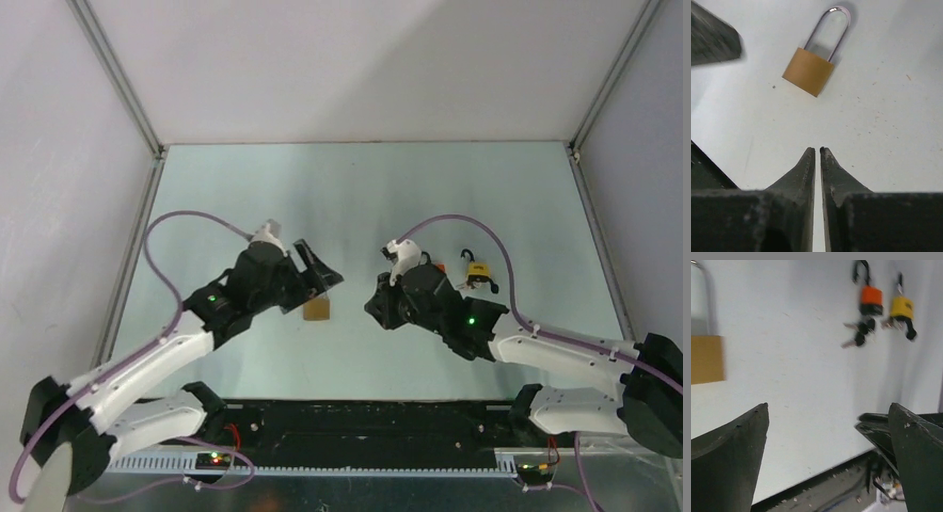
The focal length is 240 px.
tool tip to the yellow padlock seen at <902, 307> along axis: 0.302 metres
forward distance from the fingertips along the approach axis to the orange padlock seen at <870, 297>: 0.259 metres
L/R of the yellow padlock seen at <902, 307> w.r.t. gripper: right
